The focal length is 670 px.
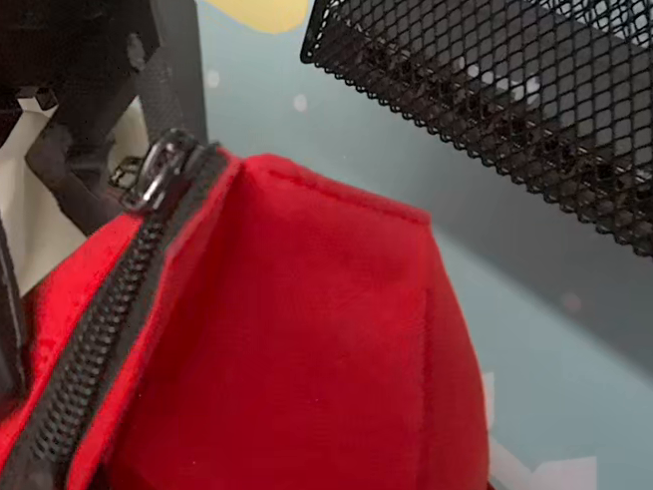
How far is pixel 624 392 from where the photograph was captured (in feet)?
1.56

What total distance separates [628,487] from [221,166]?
17.08 inches

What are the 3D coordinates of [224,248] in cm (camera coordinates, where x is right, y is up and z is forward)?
(-1.6, -0.1, 10.9)

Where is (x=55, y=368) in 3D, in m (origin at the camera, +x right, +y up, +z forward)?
(-0.036, -0.017, 0.089)

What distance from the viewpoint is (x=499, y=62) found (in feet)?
0.92

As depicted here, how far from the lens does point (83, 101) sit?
0.588ft

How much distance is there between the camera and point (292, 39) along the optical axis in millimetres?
541

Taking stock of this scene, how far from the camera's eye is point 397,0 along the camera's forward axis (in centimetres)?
29.5

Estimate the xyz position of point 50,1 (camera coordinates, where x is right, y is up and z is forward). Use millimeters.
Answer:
(-64, 55, 148)

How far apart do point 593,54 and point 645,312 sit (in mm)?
228

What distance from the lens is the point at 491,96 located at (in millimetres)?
288

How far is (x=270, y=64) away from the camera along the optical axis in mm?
557

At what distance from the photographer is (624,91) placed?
264 mm

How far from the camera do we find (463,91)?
0.964ft
